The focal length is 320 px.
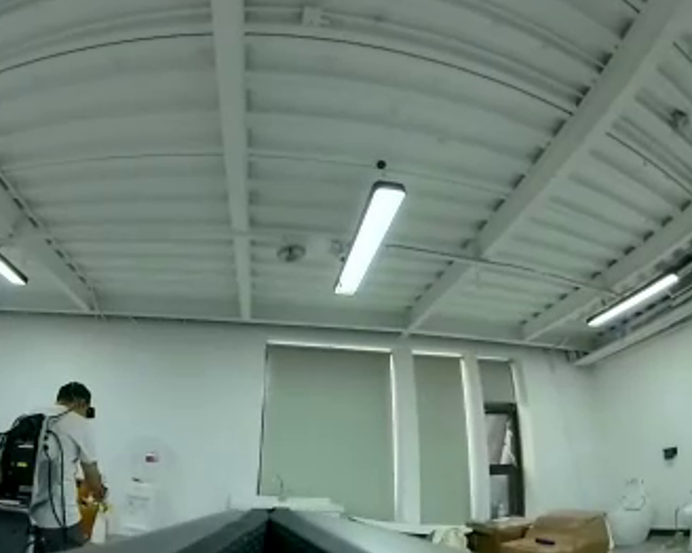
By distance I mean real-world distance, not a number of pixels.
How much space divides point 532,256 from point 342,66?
7.837ft

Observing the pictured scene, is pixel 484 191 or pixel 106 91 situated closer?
pixel 106 91

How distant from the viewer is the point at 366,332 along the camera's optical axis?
12.985 feet

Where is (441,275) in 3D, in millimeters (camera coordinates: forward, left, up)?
(3204, -936, 25)

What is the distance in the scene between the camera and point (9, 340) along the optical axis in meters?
2.525

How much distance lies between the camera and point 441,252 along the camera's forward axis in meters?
2.553

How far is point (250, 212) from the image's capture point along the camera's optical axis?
2.341 meters

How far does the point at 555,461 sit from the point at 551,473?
19.0 cm

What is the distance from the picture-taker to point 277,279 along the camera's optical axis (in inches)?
123.22

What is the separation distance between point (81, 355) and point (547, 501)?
241.79 inches

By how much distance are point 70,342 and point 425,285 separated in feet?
13.303

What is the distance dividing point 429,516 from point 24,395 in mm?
4933

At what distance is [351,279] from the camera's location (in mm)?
2564

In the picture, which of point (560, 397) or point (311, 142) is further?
point (560, 397)

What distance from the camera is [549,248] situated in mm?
2866

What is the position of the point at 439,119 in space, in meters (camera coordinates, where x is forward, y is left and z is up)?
(1.843, -0.549, 0.901)

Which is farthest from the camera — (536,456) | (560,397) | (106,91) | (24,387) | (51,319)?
(560,397)

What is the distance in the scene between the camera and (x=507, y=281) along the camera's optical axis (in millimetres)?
3332

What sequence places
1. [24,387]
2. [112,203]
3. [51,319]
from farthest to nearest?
[51,319], [24,387], [112,203]

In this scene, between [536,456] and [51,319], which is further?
[536,456]

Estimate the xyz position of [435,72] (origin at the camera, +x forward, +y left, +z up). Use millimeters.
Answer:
(1604, -483, 1046)

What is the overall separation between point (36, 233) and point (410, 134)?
2.924 meters

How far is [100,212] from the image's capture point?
6.781 ft
